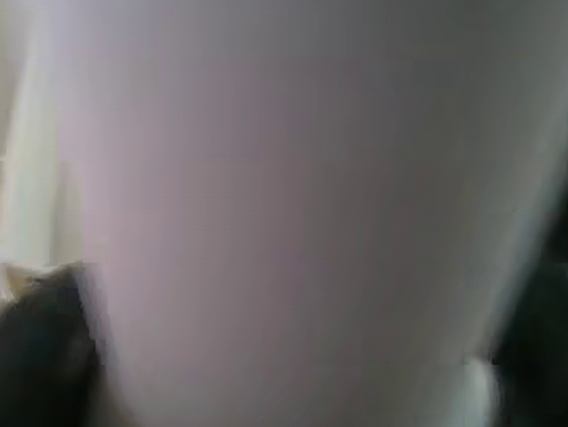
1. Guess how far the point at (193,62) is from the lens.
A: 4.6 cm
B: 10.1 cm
A: 4.6 cm
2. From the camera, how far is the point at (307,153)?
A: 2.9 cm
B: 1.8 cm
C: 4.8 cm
C: 4.8 cm
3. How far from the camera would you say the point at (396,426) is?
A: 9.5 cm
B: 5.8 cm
B: 5.8 cm
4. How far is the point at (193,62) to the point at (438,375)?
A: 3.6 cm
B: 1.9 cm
A: 3.6 cm
